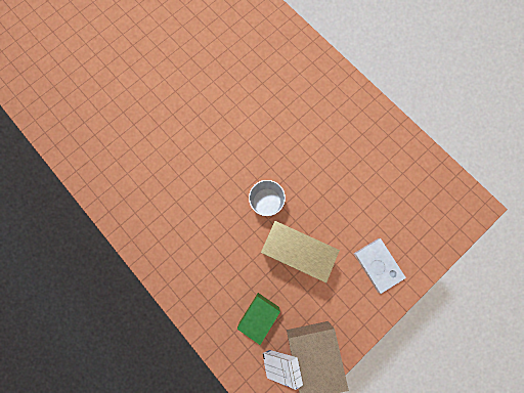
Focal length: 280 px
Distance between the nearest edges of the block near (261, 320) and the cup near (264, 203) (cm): 16.9
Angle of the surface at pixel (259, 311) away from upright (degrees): 90
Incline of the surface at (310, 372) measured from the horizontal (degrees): 0
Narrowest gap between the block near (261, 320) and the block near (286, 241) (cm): 8.7
